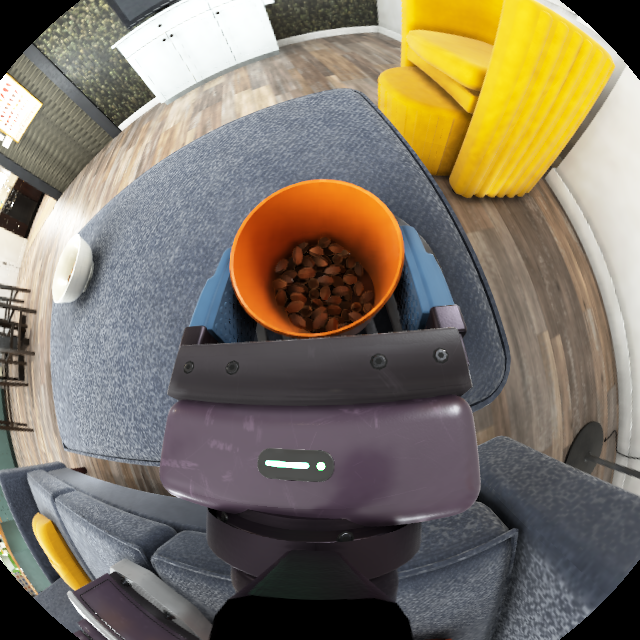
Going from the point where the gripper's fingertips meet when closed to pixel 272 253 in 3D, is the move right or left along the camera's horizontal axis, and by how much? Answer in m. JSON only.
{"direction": "left", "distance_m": 0.029}

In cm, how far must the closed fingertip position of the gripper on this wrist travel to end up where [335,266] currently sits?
3.6

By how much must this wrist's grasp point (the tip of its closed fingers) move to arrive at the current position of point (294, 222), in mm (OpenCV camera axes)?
(-15, -26, 8)

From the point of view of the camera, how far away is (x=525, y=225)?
601mm

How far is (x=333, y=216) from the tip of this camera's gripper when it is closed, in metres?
0.031

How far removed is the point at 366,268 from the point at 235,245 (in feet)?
0.325

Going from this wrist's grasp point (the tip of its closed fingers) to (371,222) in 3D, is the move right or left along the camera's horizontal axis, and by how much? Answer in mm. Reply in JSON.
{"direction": "right", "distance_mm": 27}

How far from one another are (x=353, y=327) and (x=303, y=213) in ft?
0.259

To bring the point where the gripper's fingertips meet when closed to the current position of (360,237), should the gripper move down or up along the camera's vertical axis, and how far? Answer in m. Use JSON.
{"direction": "up", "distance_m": 0.019}

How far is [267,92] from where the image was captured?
95.4 cm

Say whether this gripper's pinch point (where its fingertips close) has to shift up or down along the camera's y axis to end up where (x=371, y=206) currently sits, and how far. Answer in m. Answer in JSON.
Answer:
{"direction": "up", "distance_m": 0.024}

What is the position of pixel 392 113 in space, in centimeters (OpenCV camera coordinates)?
(22.3, -63.6, 52.5)

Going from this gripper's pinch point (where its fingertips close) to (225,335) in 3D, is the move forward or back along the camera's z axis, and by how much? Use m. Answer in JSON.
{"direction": "back", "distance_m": 0.029}

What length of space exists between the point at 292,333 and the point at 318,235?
3.41 inches

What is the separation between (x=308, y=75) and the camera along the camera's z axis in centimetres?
94.3

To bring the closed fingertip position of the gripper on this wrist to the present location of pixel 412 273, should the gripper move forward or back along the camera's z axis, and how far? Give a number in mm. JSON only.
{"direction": "back", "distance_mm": 40}

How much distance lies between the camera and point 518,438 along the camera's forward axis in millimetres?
499

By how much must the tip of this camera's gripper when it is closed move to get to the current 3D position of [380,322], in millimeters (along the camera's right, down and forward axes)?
(48, 34, 60)

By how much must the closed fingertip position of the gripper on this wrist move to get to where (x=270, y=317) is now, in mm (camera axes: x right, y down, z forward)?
(-25, 31, -9)

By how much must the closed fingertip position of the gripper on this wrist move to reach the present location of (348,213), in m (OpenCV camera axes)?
(0.016, -0.028, -0.001)
